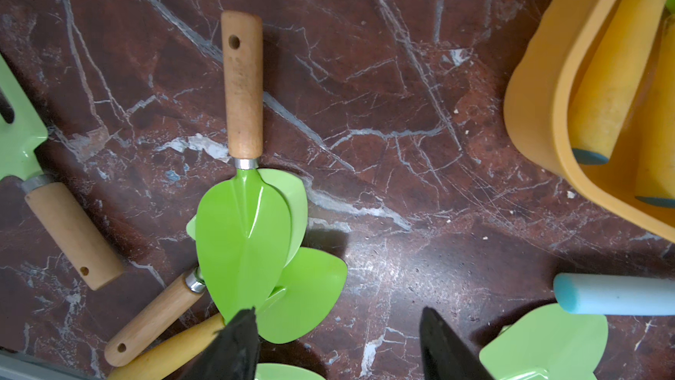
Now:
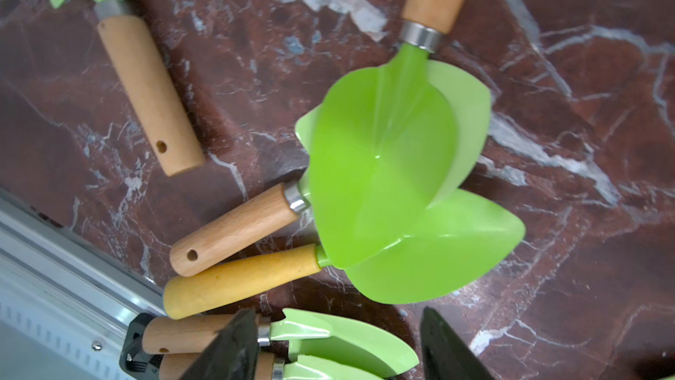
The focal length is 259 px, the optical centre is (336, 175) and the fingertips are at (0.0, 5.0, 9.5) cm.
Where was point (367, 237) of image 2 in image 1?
[250, 298]
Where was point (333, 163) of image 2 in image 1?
[217, 249]
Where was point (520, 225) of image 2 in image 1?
[344, 264]
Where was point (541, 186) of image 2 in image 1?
[362, 229]
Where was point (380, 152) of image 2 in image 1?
[249, 233]
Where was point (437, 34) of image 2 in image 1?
[250, 159]
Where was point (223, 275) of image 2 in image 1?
[151, 356]
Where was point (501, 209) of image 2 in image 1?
[330, 255]
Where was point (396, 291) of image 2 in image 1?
[291, 330]
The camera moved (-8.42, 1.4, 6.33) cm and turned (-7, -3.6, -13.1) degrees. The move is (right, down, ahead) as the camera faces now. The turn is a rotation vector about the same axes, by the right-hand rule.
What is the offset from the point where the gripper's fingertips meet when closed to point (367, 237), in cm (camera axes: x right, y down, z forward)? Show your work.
Same point in image 1: (250, 298)
Lens distortion: small
Corrected for the turn = (250, 298) rotated by (7, 3.6, 13.1) degrees = (251, 240)
Disparity in x = 251 - 367 = -116 px
Pixels from centre = 251 - 336 = -85 px
Depth = (focal length * move right - pixels from centre * move ahead) / disparity = (259 * (-8.42) - (-85) * 6.33) / (-116) = (-2180.78 - (-538.05)) / (-116) = -1642.73 / (-116) = 14.2 cm
Right of the camera: about 1.7 cm
Down from the camera: about 3.2 cm
From the fingertips = (right, down, depth) - fingertips = (1.7, 3.2, 14.2) - (0.0, 5.0, 9.5) = (1.7, -1.8, 4.7) cm
Between the fingers? no
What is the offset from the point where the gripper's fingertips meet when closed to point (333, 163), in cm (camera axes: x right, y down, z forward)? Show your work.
Same point in image 1: (217, 249)
Lens distortion: small
Corrected for the turn = (217, 249) rotated by (7, 3.6, 13.1) degrees = (229, 189)
Disparity in x = 229 - 333 = -104 px
Pixels from centre = 229 - 336 = -107 px
Depth = (focal length * move right - pixels from centre * move ahead) / disparity = (259 * (-8.42) - (-107) * 6.33) / (-104) = (-2180.78 - (-677.31)) / (-104) = -1503.47 / (-104) = 14.5 cm
Right of the camera = (x - centre x) * depth / focal length = (333 - 336) * 14.5 / 259 = -0.2 cm
Down from the camera = (y - centre y) * depth / focal length = (163 - 175) * 14.5 / 259 = -0.7 cm
From the fingertips = (right, down, depth) - fingertips = (-0.2, -0.7, 14.5) - (0.0, 5.0, 9.5) = (-0.2, -5.7, 5.0) cm
Between the fingers? no
